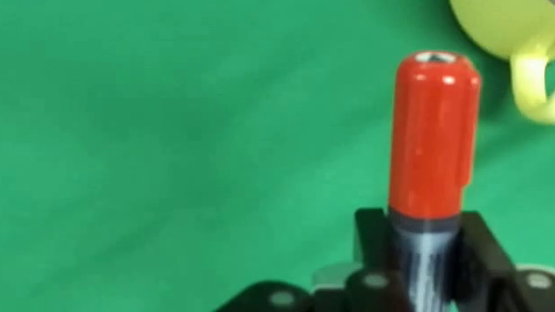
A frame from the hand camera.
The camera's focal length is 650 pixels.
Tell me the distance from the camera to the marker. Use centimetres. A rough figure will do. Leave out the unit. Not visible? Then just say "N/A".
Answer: 15
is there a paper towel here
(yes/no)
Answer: no
